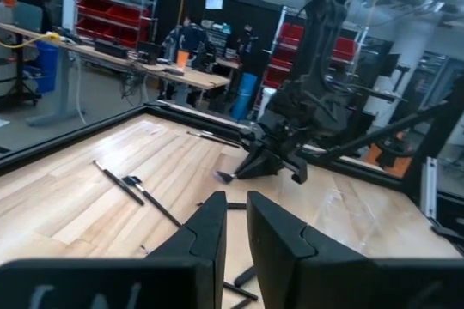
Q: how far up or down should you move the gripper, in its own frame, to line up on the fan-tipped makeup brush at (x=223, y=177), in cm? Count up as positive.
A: -16.7
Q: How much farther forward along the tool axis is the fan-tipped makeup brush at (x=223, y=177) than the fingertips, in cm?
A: 40.0
